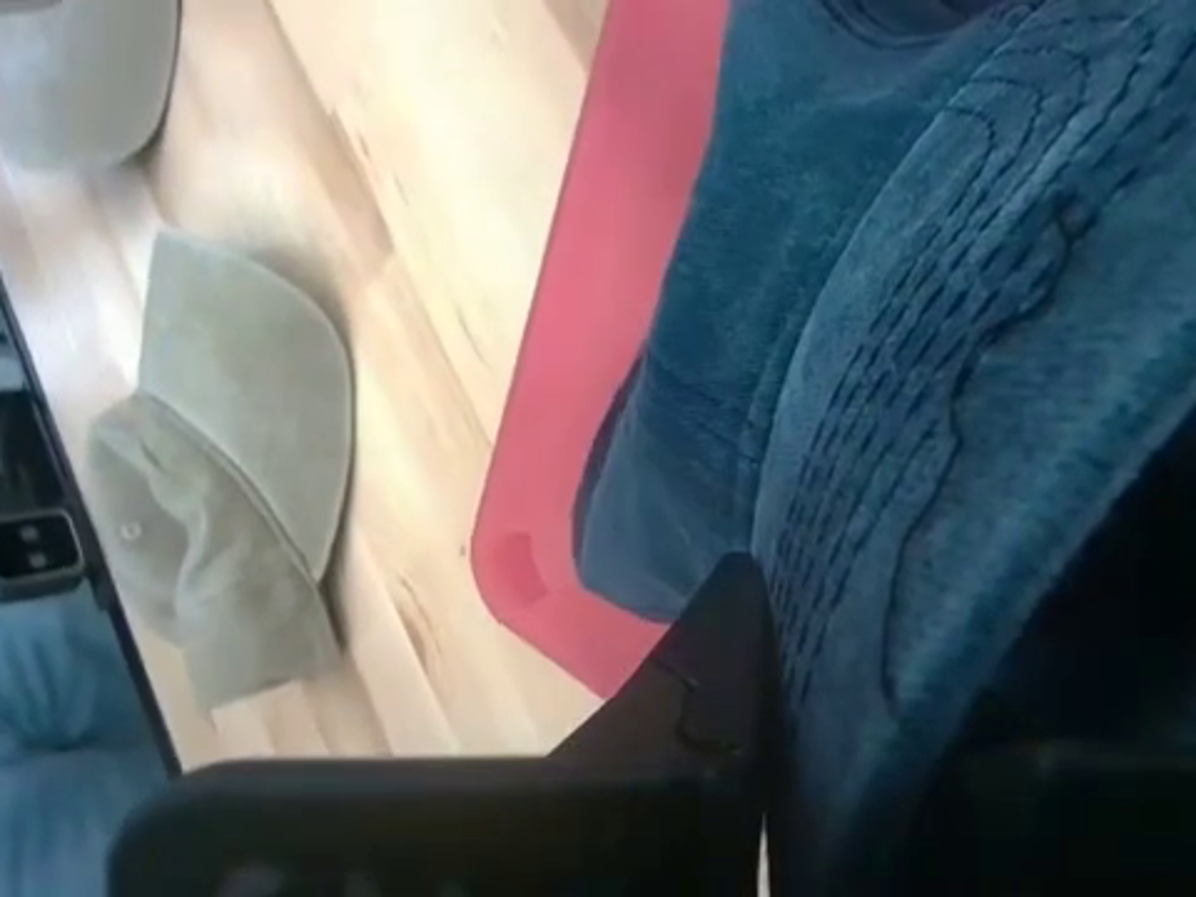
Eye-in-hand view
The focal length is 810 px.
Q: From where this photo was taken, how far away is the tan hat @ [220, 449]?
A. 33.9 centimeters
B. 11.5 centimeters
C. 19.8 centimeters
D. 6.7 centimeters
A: A
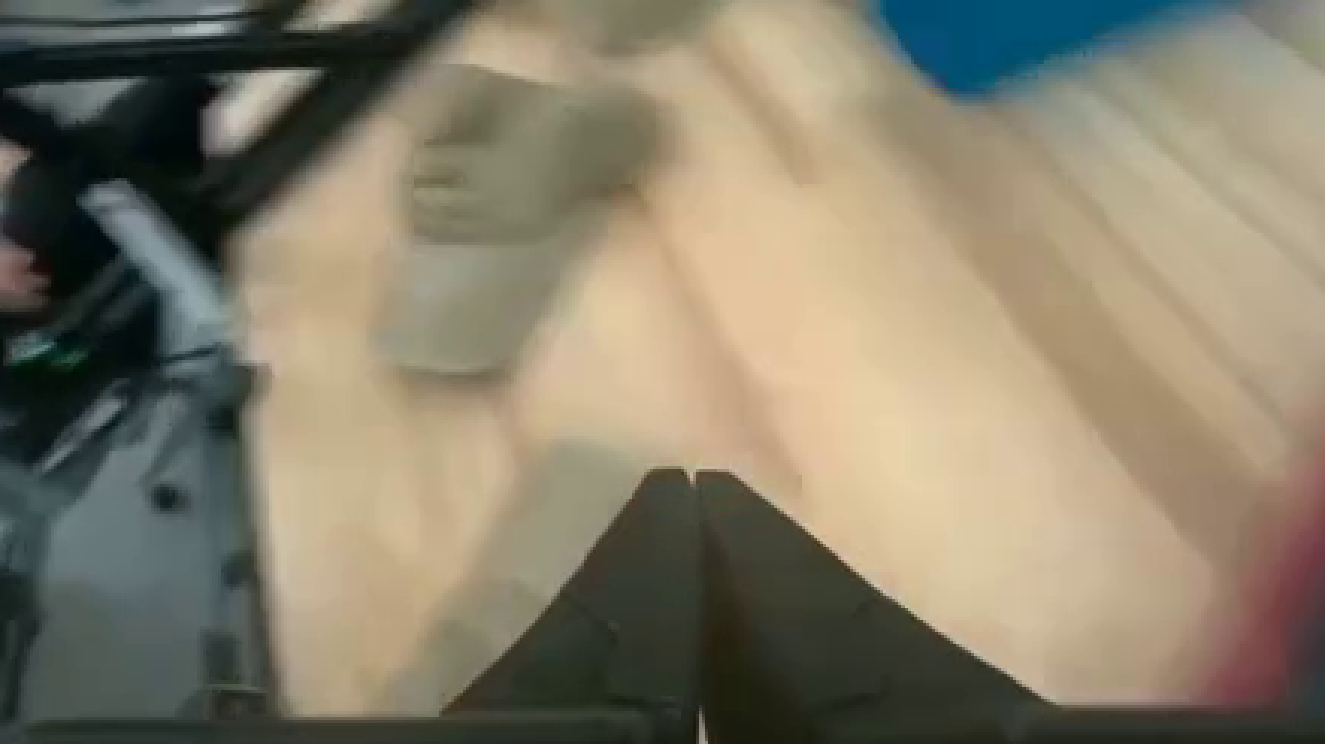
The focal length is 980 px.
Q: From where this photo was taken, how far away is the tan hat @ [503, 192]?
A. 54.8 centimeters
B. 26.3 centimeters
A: A
